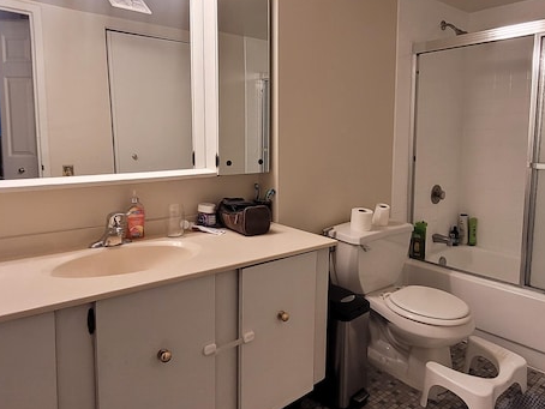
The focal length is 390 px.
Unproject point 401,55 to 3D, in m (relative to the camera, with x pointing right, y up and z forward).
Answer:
(0.79, 0.92, 2.30)

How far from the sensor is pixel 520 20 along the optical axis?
2.45 m

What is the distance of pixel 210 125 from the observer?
1.75 m

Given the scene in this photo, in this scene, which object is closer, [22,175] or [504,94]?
[22,175]

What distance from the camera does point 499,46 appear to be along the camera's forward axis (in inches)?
101

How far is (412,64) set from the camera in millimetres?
2375

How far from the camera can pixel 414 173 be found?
2.49 m

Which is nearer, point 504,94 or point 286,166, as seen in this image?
point 286,166

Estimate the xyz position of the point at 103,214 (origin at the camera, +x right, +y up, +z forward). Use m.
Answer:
(-0.64, -0.03, 1.52)

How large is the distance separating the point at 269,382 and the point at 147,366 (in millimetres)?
485

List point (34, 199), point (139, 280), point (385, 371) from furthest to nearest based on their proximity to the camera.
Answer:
point (385, 371) → point (34, 199) → point (139, 280)

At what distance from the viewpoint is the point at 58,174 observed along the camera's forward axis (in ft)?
4.92

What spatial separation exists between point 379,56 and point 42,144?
1750 millimetres

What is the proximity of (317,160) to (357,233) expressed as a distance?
0.42 meters

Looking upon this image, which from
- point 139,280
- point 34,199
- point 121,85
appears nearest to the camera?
point 139,280

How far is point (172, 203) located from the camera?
168cm

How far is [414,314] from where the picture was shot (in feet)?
5.62

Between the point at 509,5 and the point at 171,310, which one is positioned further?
the point at 509,5

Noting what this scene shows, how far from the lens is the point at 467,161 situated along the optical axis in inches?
112

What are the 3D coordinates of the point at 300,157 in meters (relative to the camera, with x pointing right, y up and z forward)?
(0.14, 0.23, 1.91)

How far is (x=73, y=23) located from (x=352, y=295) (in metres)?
1.60

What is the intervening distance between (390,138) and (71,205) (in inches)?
68.9

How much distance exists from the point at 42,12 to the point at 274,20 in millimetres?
910
